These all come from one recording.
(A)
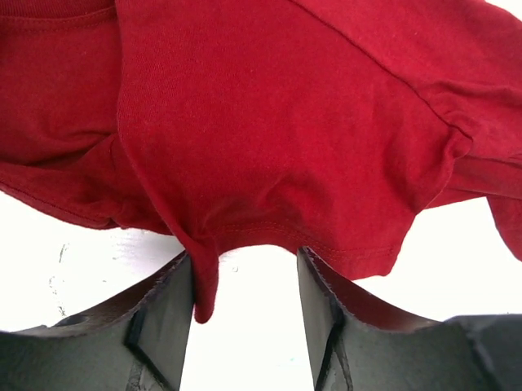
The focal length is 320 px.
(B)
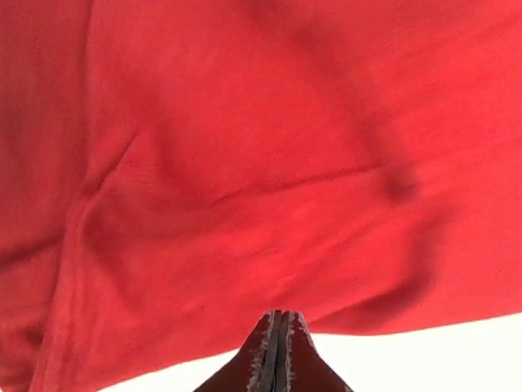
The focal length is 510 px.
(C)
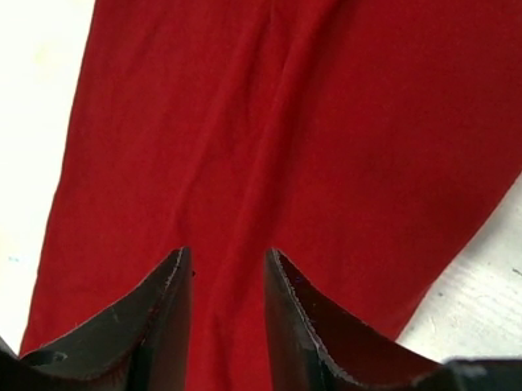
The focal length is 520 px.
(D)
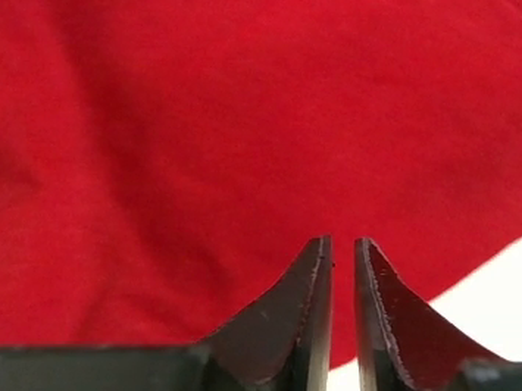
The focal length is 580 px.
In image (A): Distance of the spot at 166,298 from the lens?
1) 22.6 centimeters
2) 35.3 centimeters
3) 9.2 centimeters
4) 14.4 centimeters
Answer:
3) 9.2 centimeters
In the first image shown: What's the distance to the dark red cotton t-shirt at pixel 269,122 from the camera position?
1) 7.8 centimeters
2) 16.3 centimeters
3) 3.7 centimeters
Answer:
2) 16.3 centimeters
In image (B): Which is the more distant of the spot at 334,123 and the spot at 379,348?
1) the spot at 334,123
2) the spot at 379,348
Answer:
2) the spot at 379,348
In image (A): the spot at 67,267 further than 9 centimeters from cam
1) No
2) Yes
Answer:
2) Yes
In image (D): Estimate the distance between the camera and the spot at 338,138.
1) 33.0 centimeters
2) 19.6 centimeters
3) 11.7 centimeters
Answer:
2) 19.6 centimeters
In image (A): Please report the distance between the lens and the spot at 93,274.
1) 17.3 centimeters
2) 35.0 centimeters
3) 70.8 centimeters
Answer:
1) 17.3 centimeters
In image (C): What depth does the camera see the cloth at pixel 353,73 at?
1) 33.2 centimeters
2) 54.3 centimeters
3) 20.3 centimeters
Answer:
3) 20.3 centimeters
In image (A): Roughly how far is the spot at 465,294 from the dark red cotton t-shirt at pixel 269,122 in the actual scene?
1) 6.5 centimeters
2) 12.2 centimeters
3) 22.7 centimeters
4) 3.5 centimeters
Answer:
3) 22.7 centimeters
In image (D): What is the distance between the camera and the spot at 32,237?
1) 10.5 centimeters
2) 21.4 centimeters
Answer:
2) 21.4 centimeters
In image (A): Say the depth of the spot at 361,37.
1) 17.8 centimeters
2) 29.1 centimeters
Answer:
1) 17.8 centimeters
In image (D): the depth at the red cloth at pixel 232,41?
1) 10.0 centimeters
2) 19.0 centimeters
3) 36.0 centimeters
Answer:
2) 19.0 centimeters
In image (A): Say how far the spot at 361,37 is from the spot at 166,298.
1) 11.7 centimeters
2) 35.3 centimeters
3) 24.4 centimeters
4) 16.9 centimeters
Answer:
4) 16.9 centimeters
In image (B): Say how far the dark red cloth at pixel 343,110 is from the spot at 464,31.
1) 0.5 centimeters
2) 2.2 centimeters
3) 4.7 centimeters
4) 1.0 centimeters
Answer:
3) 4.7 centimeters
